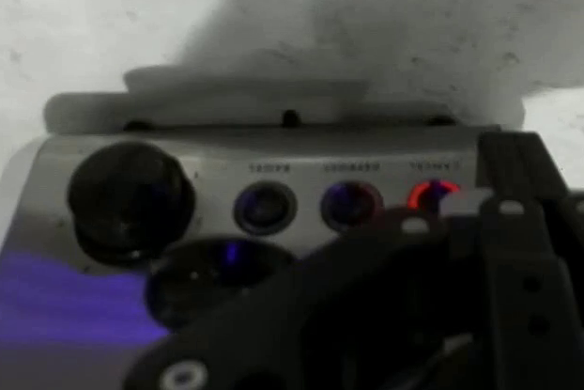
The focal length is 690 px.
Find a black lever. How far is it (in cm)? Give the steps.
Position in the image: (213, 278)
Edge pixels: (146, 305), (258, 241)
Size in the image = √((258 - 146)² + (305 - 241)²) = 129 px
True size ≈ 2.9 cm
Distance = focal length · true size / size in the image = 690 · 2.9 / 129 = 15.5 cm
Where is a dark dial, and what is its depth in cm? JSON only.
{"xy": [128, 201], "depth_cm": 16.2}
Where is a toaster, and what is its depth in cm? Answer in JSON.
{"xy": [48, 364], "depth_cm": 15.1}
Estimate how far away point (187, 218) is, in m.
0.172
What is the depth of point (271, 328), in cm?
9.4
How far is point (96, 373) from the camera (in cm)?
15.1
